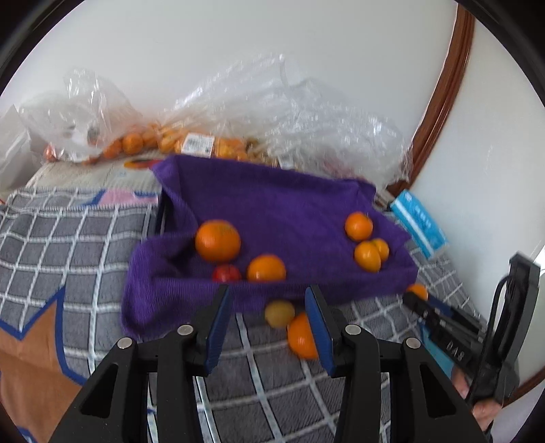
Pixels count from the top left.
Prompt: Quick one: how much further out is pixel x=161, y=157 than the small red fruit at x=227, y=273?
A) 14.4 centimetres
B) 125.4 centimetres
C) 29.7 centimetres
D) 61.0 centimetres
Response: A

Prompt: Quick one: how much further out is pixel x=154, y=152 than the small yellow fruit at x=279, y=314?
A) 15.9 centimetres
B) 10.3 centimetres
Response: A

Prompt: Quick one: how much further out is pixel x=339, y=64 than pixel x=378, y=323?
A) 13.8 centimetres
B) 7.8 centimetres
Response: A

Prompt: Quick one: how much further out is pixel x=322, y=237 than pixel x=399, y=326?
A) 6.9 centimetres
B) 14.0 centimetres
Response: A

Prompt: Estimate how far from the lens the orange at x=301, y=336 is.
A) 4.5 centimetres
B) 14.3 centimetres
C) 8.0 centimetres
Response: B

